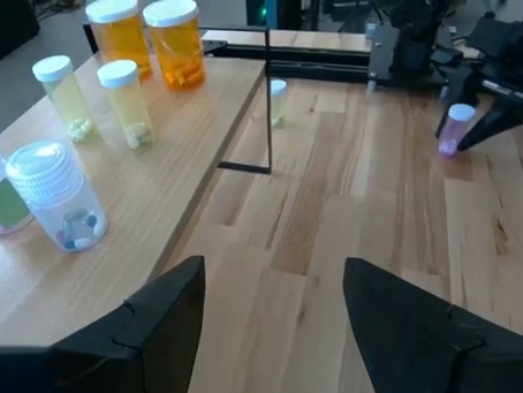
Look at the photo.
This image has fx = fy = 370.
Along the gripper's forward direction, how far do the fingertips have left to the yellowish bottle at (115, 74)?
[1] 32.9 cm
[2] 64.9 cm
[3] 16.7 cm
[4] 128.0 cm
[3]
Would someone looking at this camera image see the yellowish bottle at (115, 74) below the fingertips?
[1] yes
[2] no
[2]
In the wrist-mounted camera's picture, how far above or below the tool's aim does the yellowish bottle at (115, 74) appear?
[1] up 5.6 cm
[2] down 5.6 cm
[1]
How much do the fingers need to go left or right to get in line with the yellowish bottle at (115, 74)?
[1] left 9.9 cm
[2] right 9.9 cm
[1]
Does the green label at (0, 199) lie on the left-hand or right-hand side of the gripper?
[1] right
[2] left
[2]
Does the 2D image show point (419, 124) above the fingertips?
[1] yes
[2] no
[1]
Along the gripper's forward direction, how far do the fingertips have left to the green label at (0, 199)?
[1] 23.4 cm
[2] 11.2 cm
[2]
